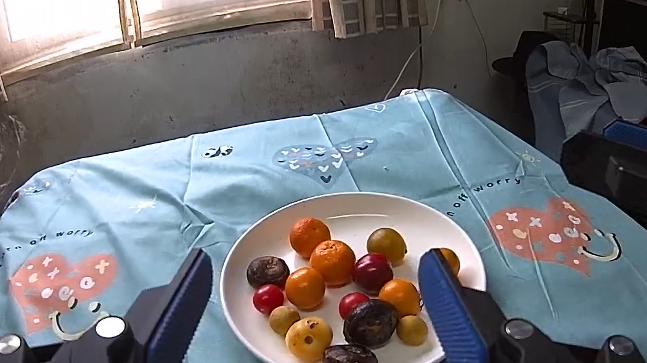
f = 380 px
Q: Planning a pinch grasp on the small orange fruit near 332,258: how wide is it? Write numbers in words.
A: Forty-seven millimetres
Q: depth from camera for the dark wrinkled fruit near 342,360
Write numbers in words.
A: Two hundred fifty-four millimetres
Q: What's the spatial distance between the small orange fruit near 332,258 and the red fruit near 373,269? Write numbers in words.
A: Forty-two millimetres
